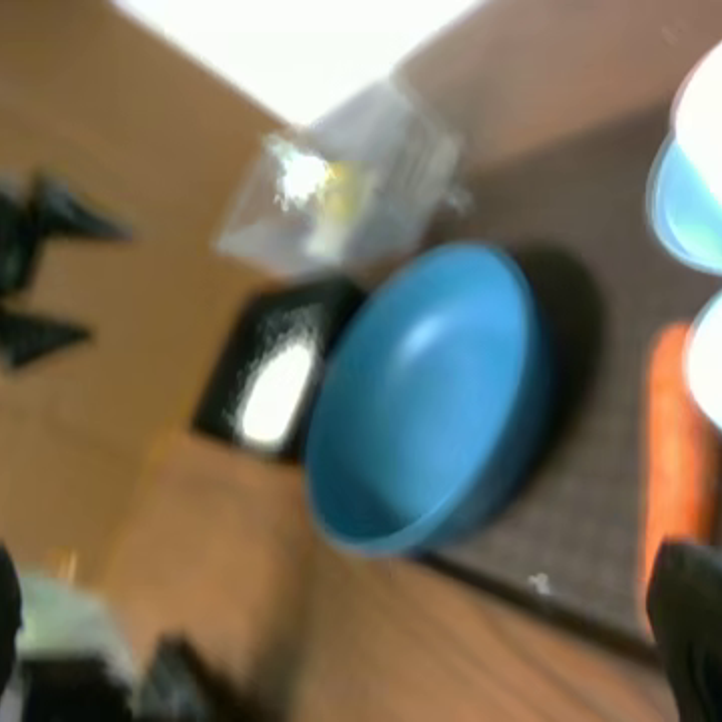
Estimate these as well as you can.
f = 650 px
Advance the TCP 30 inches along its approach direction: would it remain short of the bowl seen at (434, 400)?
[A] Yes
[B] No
[B] No
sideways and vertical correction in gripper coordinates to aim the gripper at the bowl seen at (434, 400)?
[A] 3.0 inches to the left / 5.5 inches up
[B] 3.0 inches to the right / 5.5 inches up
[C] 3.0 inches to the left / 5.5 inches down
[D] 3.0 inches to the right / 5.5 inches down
[D] 3.0 inches to the right / 5.5 inches down
